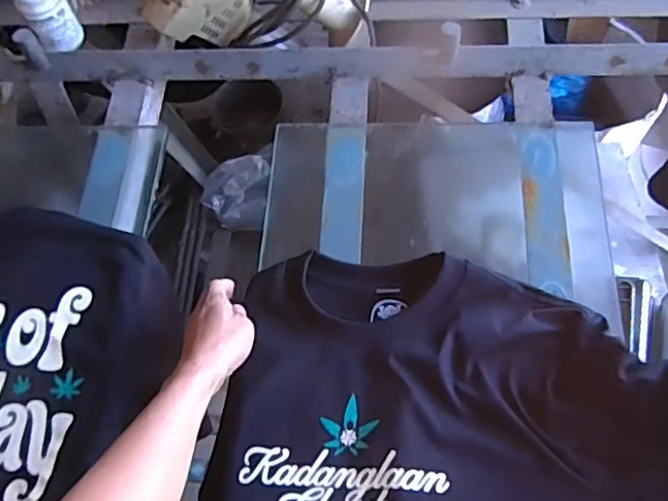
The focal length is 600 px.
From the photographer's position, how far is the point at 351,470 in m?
0.572

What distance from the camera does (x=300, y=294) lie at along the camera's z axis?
65.7 centimetres

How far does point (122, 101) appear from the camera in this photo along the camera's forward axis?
34.74 inches

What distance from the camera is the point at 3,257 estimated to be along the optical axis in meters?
0.762

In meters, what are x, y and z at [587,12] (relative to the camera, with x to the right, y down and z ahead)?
(0.379, -0.345, 0.900)

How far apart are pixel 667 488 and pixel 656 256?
3.104 feet

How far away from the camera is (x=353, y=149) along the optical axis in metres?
0.796

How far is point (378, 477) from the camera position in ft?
1.819

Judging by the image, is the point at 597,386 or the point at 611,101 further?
the point at 611,101

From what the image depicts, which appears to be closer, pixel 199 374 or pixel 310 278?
pixel 199 374

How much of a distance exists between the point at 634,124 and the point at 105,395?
4.679 ft

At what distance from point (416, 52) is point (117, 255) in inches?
18.10

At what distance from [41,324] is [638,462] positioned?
0.654 meters

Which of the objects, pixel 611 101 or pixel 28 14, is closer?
pixel 28 14

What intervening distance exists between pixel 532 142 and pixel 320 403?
16.89 inches

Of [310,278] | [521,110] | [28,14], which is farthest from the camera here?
[28,14]

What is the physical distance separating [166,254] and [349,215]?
962 millimetres

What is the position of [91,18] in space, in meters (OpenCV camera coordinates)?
(-0.366, -0.348, 1.005)

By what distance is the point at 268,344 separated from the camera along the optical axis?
643 mm

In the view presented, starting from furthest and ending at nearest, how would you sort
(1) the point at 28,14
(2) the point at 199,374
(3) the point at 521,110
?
(1) the point at 28,14, (3) the point at 521,110, (2) the point at 199,374

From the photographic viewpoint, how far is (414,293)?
0.644 metres

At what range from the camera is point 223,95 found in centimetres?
203.2

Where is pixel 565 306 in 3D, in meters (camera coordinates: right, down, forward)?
(0.249, 0.062, 0.616)
